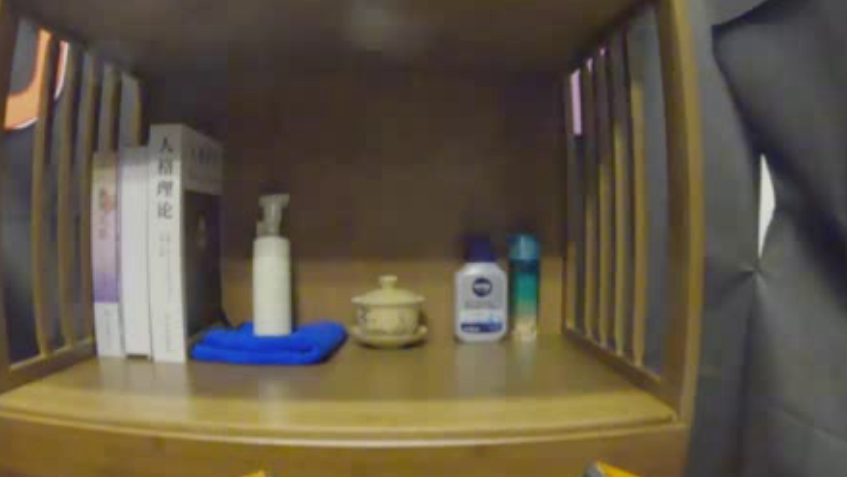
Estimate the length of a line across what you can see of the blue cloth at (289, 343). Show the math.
Actual size ≈ 15.9 cm
Edge pixels: (197, 343), (342, 343)
Size in pixels = 342 - 197 = 145 px
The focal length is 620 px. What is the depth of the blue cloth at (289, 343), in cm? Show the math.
Depth = focal length · actual size / size in pixels = 620 · 15.9 / 145 = 68.0 cm
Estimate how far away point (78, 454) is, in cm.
39.7
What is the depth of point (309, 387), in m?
0.54
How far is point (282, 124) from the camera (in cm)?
92.0
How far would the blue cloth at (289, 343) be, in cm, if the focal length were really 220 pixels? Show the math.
Depth = focal length · actual size / size in pixels = 220 · 15.9 / 145 = 24.1 cm
